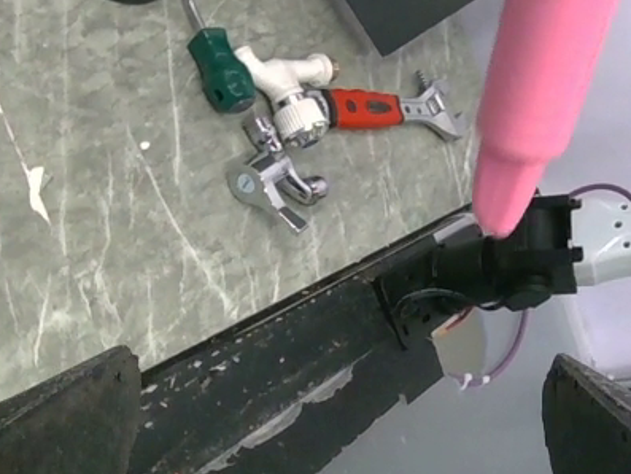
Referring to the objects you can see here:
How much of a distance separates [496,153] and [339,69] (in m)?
0.44

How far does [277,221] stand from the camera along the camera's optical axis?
0.54m

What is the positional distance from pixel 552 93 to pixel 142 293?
305 mm

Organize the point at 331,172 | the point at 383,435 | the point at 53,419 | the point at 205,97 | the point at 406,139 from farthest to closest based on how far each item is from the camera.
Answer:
the point at 406,139 > the point at 331,172 > the point at 383,435 > the point at 205,97 > the point at 53,419

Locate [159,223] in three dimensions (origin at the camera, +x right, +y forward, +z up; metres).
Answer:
(-0.101, 0.460, 0.008)

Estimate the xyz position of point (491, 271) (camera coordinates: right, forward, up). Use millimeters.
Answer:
(157, 597, -30)

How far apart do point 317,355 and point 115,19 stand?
276mm

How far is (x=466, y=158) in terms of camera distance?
30.49 inches

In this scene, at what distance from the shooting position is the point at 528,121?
210 millimetres

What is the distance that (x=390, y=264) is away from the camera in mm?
617

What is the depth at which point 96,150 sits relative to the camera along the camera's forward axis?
440 millimetres

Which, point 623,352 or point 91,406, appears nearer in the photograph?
point 91,406

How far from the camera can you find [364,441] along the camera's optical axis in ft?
1.77

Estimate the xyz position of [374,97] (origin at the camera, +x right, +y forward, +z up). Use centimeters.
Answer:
(5.6, 64.4, 12.8)

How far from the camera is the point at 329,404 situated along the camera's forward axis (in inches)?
20.50

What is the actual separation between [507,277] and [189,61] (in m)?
0.31

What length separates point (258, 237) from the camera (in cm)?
51.8

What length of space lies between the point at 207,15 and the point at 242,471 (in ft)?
1.10

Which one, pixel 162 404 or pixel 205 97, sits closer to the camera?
pixel 162 404

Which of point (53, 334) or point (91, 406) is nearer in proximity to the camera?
point (91, 406)

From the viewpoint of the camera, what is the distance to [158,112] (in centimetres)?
48.2

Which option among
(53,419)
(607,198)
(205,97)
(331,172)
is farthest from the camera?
(607,198)

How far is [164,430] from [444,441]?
0.966ft
